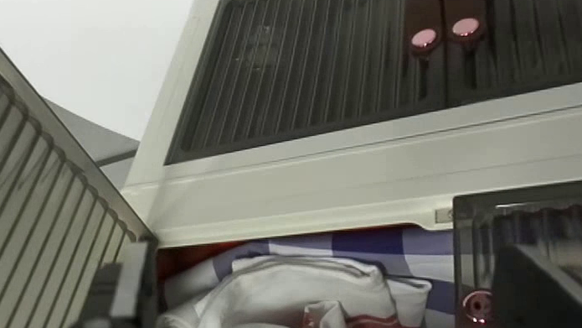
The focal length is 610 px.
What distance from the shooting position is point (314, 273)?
15.42 inches

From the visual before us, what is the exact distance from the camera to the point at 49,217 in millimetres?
321

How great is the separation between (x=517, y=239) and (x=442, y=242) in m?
0.04

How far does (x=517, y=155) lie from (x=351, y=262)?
11.6 cm

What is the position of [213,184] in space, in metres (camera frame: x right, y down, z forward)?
(-0.051, 0.014, 0.400)

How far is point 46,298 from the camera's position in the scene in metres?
0.31

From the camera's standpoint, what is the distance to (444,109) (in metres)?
0.36

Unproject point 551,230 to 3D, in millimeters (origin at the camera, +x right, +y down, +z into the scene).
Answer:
(132, 35, 337)

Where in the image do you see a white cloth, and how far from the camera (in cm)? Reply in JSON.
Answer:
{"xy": [256, 299], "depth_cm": 40.2}

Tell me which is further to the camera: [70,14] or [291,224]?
[70,14]

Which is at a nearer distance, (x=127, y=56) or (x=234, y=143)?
(x=234, y=143)

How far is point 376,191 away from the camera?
0.34 metres

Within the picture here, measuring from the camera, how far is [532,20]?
387 mm

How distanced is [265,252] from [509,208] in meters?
0.16

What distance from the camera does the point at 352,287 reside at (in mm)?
393

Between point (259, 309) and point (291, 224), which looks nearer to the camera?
point (291, 224)

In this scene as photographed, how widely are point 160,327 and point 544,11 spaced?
30.6cm

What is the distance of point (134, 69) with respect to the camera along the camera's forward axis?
2.442ft
